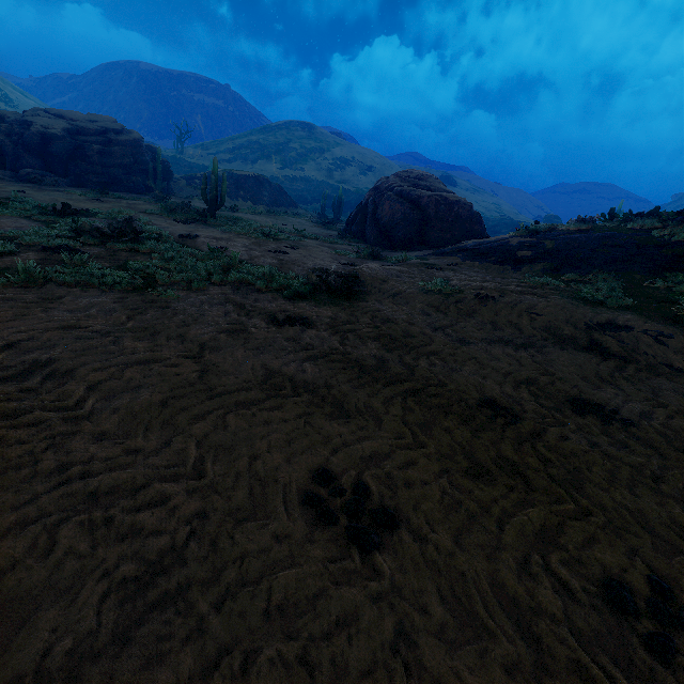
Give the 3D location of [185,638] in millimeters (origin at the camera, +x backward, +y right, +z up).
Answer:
(-1650, -756, -1431)

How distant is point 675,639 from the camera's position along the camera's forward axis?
2006 mm

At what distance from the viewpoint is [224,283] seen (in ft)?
24.7

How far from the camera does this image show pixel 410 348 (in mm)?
5477

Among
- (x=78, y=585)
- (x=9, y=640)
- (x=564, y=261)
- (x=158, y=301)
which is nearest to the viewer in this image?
(x=9, y=640)

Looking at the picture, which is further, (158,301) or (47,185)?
(47,185)

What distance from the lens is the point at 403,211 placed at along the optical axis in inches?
723

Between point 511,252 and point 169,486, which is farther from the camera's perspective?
point 511,252

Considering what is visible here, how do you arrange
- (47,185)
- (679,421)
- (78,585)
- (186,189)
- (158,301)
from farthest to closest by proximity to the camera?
1. (186,189)
2. (47,185)
3. (158,301)
4. (679,421)
5. (78,585)

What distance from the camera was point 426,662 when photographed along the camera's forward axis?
1.71 meters

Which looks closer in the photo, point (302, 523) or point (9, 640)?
point (9, 640)

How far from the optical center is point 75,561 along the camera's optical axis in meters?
1.88

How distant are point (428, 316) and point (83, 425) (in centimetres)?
577

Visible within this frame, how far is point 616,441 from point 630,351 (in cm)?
311

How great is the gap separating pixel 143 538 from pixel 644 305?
961 centimetres

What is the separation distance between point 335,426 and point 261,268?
21.9 feet

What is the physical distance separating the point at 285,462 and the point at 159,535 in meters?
1.01

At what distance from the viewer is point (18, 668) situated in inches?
57.1

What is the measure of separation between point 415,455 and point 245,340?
292 cm

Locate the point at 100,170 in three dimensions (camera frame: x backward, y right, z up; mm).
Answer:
(-23453, -16527, 11763)

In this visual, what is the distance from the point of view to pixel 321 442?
3111 millimetres

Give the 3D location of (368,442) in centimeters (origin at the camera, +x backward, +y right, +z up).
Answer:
(-315, 24, -93)

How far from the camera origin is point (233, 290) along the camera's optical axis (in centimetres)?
722
